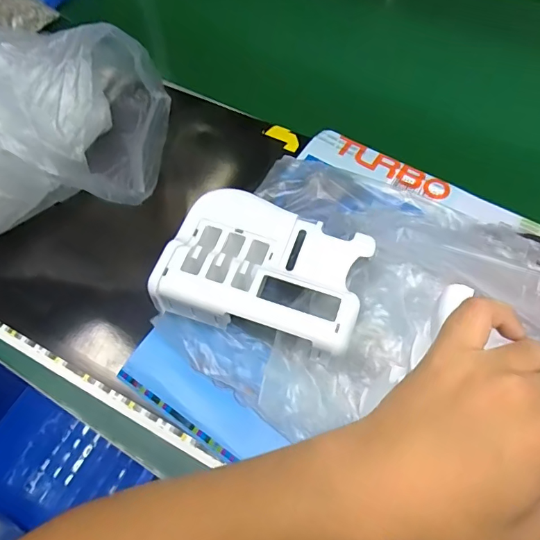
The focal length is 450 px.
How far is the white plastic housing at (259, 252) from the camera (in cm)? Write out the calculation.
Edges: (160, 255), (360, 307)
True size ≈ 19.5 cm
Size in the image = √((360 - 160)² + (307 - 255)²) = 207 px
Depth = focal length × true size / size in the image = 450 × 19.5 / 207 = 42.4 cm
